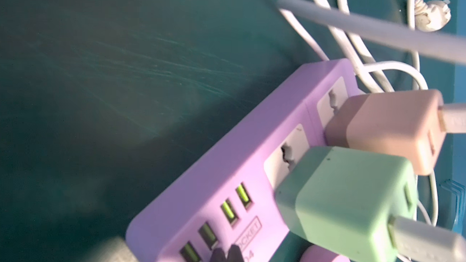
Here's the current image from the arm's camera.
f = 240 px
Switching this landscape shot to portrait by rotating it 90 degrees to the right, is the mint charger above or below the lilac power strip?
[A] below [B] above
[A]
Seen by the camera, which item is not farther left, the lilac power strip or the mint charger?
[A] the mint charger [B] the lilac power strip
[A]
